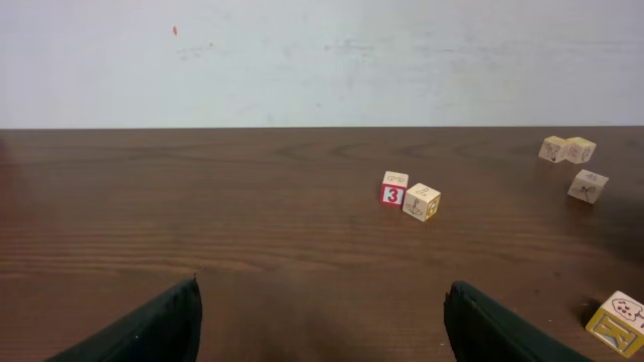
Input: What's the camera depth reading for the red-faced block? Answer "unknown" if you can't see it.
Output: The depth is 15.5 inches.
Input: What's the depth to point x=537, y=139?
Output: 23.0 inches from the camera.
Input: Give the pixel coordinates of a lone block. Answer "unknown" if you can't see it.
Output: x=619, y=322
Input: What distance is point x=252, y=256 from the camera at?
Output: 13.2 inches, roughly.
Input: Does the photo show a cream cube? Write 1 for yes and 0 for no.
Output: 1
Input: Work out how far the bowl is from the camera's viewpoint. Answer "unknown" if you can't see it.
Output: unknown
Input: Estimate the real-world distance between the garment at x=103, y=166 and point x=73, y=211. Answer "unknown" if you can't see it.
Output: unknown
